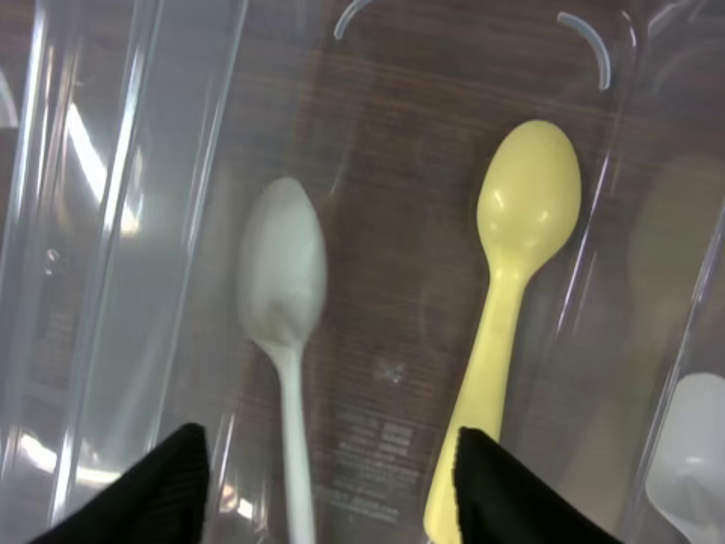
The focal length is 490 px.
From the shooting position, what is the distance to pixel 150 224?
19.4 centimetres

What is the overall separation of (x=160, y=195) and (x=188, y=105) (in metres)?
0.038

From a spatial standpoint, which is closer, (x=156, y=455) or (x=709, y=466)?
(x=156, y=455)

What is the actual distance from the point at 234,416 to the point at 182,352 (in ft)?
0.111

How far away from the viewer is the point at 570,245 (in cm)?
18.4

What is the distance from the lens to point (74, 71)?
192 mm

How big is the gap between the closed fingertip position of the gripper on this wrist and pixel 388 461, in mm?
109

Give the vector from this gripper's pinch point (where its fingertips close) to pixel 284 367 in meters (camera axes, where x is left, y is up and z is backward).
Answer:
(0.025, -0.004, -0.099)

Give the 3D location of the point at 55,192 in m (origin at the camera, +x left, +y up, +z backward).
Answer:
(0.129, 0.033, -0.196)

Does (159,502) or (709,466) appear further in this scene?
(709,466)

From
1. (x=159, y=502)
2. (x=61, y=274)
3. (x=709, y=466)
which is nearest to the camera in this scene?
(x=159, y=502)

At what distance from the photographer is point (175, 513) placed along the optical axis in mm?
75

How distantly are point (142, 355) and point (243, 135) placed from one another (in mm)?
100

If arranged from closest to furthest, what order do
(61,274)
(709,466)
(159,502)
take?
(159,502)
(709,466)
(61,274)

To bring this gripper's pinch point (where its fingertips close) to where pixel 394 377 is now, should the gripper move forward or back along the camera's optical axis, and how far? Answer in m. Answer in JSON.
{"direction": "forward", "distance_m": 0.097}

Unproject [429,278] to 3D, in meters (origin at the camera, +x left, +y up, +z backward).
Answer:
(-0.025, -0.003, -0.188)

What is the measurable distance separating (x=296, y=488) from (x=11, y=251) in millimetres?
157

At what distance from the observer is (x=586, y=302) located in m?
0.185

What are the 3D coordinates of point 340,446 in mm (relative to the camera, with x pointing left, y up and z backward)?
(9, -69, -195)

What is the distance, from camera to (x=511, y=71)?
181 mm

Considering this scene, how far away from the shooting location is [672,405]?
0.183 meters

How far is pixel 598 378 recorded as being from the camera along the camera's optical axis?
0.614 ft

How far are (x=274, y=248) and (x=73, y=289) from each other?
0.089 m

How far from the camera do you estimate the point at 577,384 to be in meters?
0.188

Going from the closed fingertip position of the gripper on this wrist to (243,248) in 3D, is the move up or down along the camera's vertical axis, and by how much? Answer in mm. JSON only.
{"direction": "up", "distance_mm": 44}

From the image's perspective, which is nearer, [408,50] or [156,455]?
[156,455]
